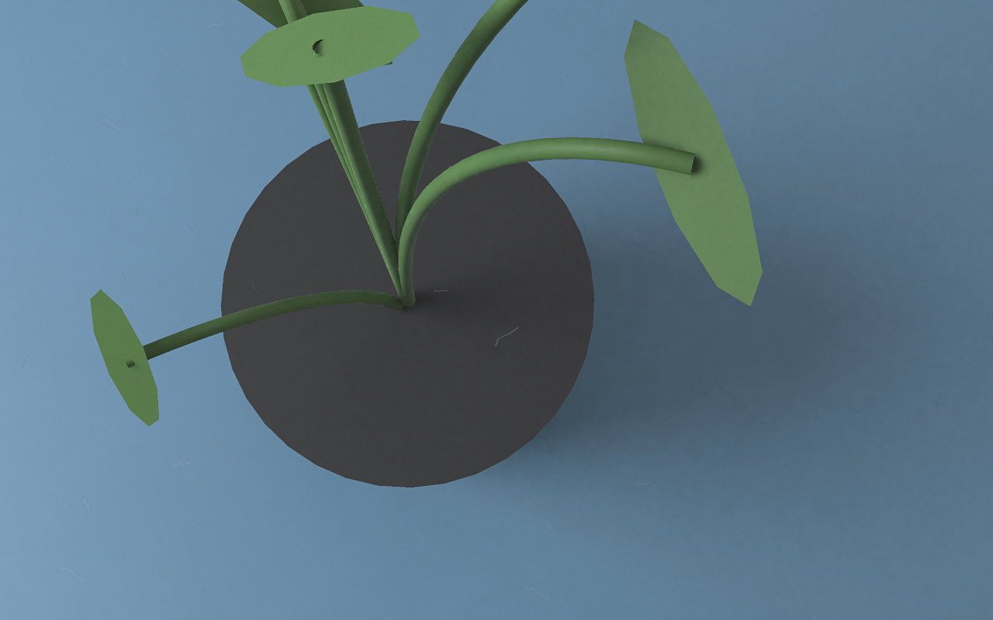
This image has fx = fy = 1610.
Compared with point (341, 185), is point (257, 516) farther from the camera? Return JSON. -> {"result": true}
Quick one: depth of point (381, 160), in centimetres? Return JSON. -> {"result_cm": 50.9}
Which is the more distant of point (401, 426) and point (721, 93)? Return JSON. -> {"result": "point (721, 93)"}
